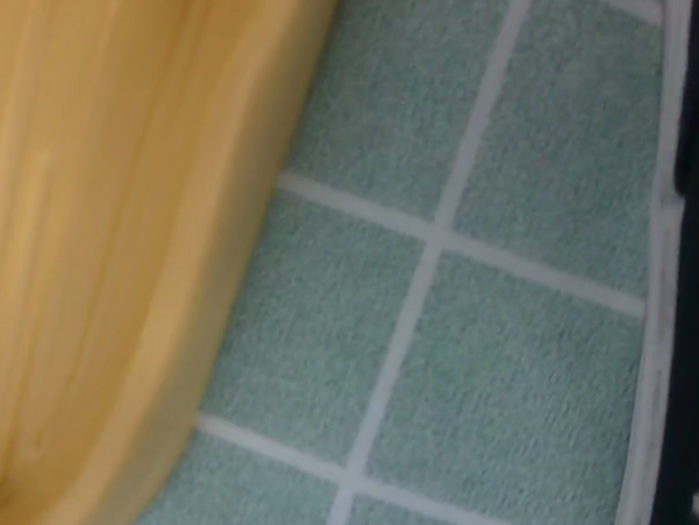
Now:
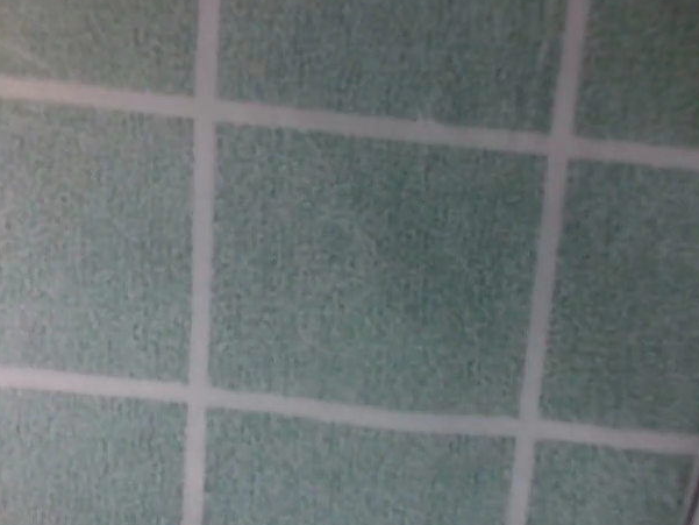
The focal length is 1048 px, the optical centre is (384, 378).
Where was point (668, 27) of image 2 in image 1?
out of view
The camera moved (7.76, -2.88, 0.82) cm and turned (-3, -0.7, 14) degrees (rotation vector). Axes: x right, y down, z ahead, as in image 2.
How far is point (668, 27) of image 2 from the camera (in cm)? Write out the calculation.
In image 1: out of view, so can't triangulate
Depth by eye ≈ 13.9 cm
